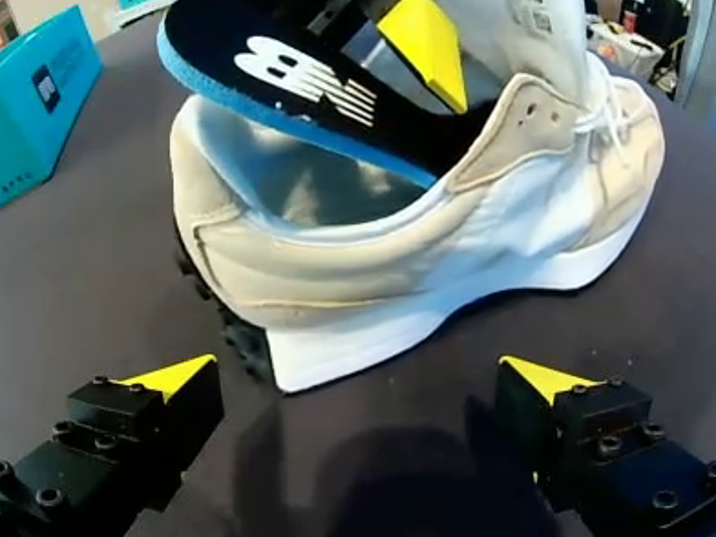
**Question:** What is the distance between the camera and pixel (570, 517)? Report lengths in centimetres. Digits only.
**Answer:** 12.1

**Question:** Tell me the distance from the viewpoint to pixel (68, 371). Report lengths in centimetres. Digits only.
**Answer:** 18.4

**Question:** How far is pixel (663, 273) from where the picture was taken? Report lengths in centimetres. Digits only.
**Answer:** 17.9

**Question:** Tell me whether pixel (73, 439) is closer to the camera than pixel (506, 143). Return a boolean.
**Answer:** True

